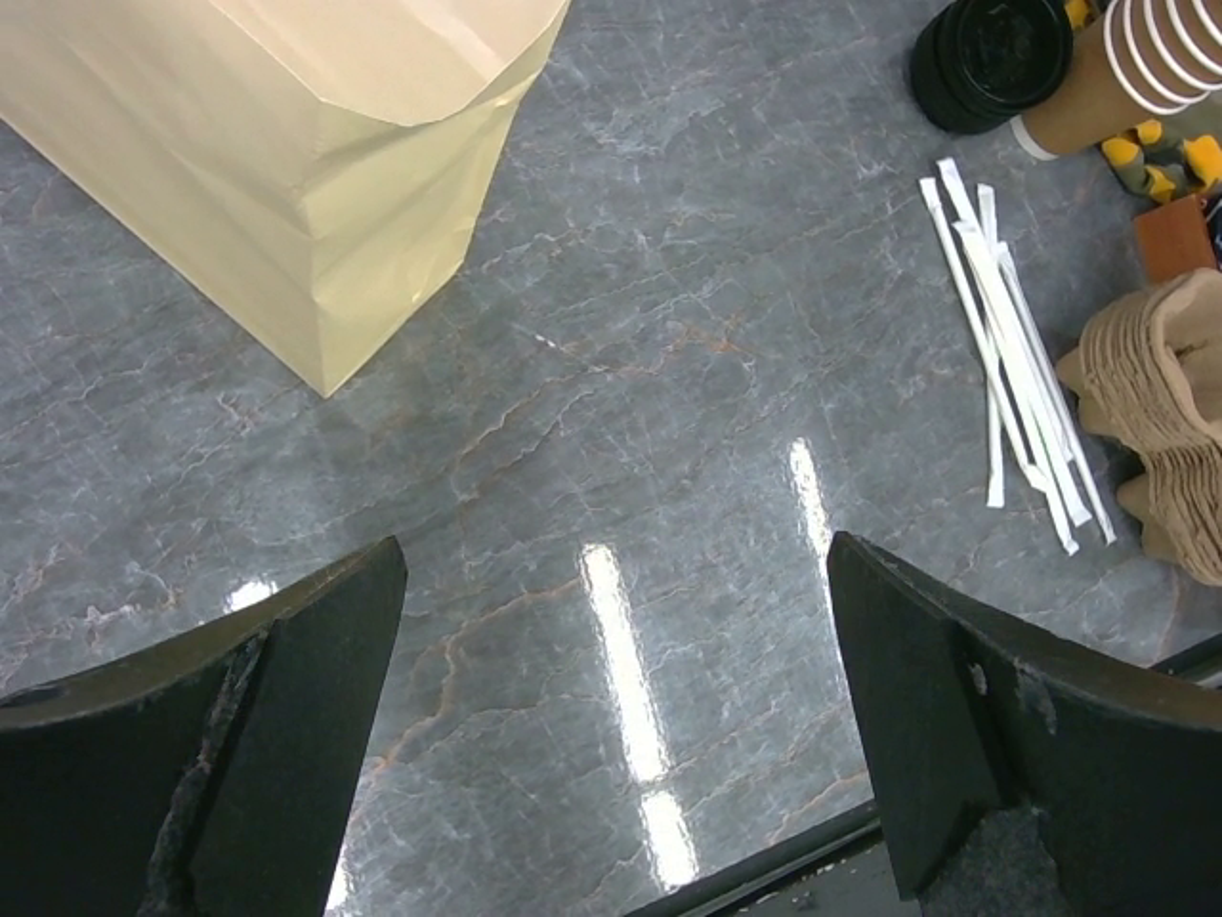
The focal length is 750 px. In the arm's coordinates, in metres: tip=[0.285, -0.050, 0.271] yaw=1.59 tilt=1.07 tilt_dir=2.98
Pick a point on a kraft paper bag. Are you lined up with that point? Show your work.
Kraft paper bag: at (298, 151)
Where the gripper would land if lowered straight down: (461, 573)
Offset right in the picture ≈ -0.064 m
Offset up in the picture ≈ 0.079 m
Picture right, in the arm's axes = (cos(yaw), sin(yaw)) = (cos(1.59), sin(1.59)) = (-0.019, 1.000)
Picture up, in the arm's axes = (-sin(yaw), cos(yaw)) = (-1.000, -0.019)
Move = offset right × picture right + offset up × picture up = -0.064 × (-0.019, 1.000) + 0.079 × (-1.000, -0.019) = (-0.078, -0.066) m
New position = tip + move = (0.285, -0.050) + (-0.078, -0.066) = (0.207, -0.116) m
Distance to move = √((-0.078)² + (-0.066)²) = 0.102 m
Lined up (within 0.02 m)? 0.102 ≥ 0.02, so no
